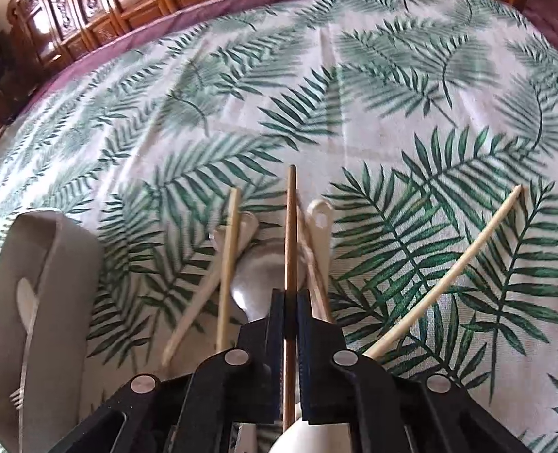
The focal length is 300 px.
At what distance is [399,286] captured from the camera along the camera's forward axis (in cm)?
15.1

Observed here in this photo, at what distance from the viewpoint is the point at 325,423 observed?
0.222 feet

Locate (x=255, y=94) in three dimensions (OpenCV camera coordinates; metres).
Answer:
(-0.022, -0.124, 0.262)

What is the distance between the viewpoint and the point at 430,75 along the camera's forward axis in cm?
22.0

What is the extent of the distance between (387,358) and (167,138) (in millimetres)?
261

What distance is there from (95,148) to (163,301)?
0.796 feet

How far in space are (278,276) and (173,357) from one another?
8.4 cm

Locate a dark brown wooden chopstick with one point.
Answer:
(291, 237)

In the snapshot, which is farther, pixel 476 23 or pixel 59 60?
pixel 59 60

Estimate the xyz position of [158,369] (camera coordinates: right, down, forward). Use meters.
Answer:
(-0.077, 0.090, 0.162)

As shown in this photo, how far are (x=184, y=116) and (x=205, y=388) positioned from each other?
271mm

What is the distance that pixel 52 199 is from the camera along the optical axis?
0.296 m

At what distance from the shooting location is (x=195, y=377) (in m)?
0.071

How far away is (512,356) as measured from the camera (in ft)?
0.370

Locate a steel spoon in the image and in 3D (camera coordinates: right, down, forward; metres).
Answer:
(258, 281), at (-0.012, 0.031, 0.167)

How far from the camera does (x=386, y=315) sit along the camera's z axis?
0.146 metres

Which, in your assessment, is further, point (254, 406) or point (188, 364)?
point (188, 364)

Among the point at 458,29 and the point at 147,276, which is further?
the point at 458,29

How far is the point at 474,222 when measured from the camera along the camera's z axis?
6.04 inches
